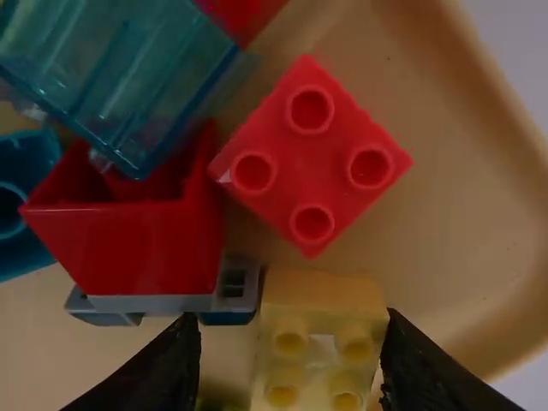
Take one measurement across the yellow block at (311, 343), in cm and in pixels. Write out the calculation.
Actual size ≈ 3.2 cm
Edges: (259, 338), (381, 350)
Size in the image = √((381 − 259)² + (350 − 338)²) = 123 px
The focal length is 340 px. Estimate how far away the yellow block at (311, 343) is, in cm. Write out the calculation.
Distance from the camera = focal length × actual size / size in the image = 340 × 3.2 / 123 = 8.8 cm
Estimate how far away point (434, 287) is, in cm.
10.1
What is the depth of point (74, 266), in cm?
6.8
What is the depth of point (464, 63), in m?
0.079
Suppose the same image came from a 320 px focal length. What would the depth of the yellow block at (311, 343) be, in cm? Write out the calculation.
Distance from the camera = focal length × actual size / size in the image = 320 × 3.2 / 123 = 8.3 cm
